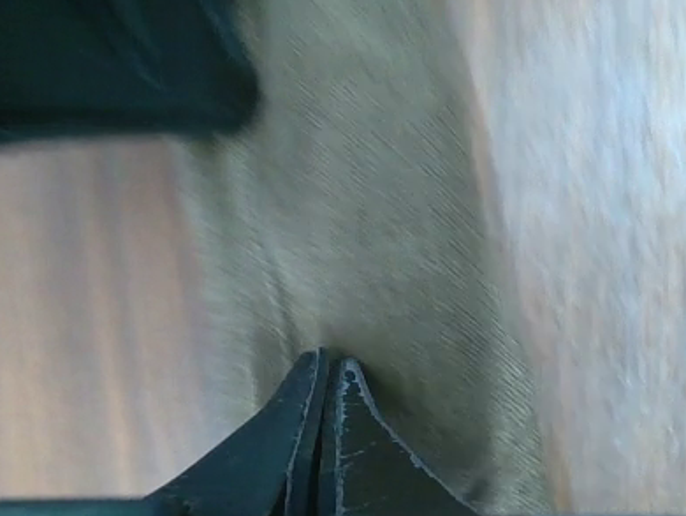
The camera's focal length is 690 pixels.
### How far off is the surface at (x=60, y=340) from the surface at (x=630, y=400) in inches?
6.0

### Tell me the distance between the camera and the surface at (x=649, y=122). Report lengths in inches.
6.0

### Roughly how far is the surface at (x=505, y=298) from the surface at (x=649, y=122) in the actual scene in inches?
2.1

